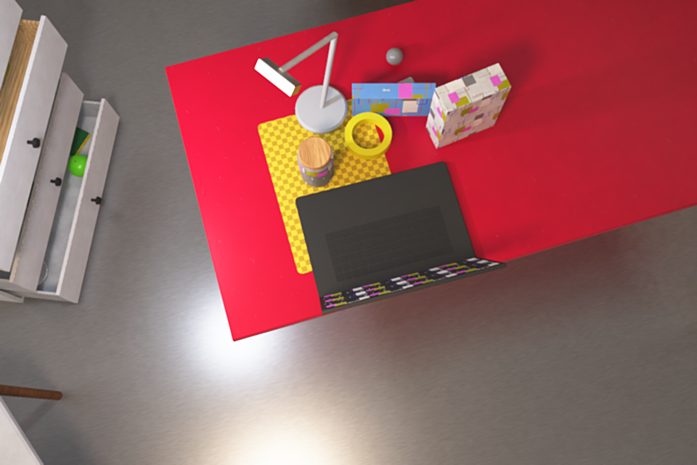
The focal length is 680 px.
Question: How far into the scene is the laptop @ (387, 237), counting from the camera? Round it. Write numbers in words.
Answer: five feet

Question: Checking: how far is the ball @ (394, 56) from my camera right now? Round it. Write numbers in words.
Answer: five feet

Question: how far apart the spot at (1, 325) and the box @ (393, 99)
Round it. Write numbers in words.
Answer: five feet

